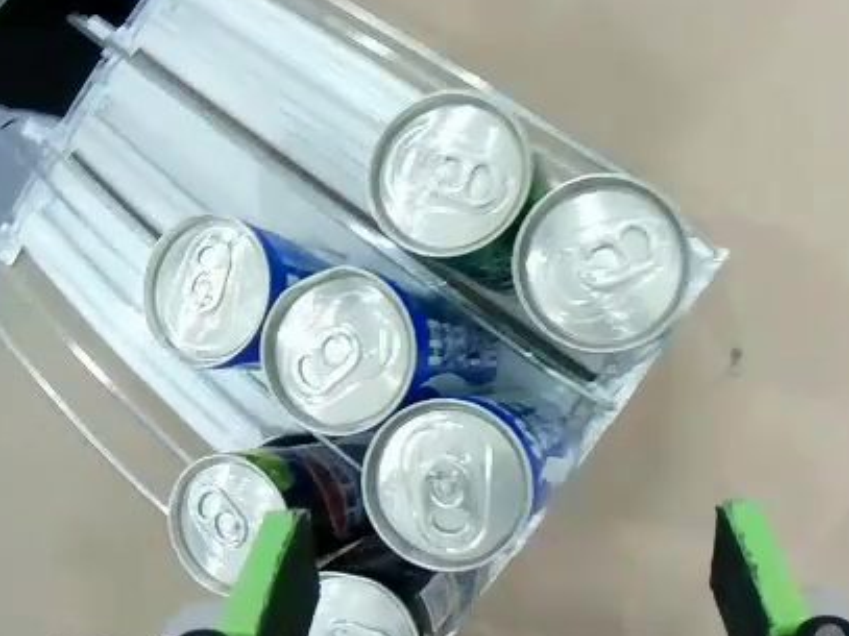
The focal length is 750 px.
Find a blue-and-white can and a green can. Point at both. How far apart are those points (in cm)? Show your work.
Blue-and-white can: pixel (213, 280), depth ≈ 23.7 cm
Green can: pixel (455, 182), depth ≈ 22.6 cm
Gap in the image plane ≈ 8.7 cm
Depth gap = 23.7 − 22.6 = 1.1 cm
Total distance = √(gap in the image plane² + depth gap²) = √(8.7² + 1.1²) = 8.8 cm
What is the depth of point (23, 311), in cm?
41.4
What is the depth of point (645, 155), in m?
0.359
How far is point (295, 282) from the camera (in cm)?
24.4
